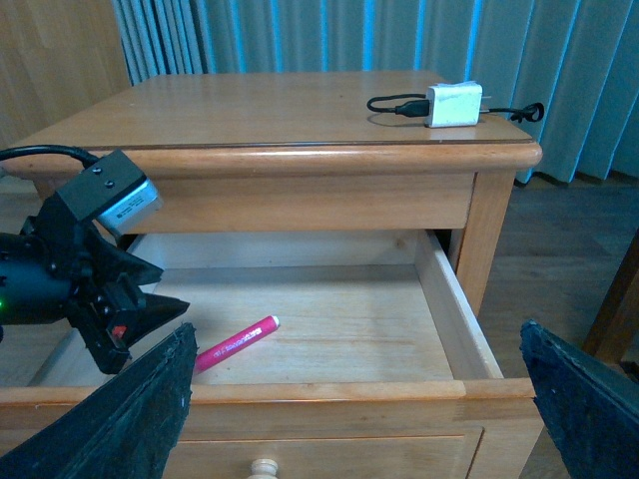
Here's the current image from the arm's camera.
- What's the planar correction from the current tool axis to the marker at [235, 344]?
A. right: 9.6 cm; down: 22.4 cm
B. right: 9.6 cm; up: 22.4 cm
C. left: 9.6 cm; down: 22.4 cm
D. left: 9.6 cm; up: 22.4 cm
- C
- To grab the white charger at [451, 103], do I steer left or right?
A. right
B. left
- A
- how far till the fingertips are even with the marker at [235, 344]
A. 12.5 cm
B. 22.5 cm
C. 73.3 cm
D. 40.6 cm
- B
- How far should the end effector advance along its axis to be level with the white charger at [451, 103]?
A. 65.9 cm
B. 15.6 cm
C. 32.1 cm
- C
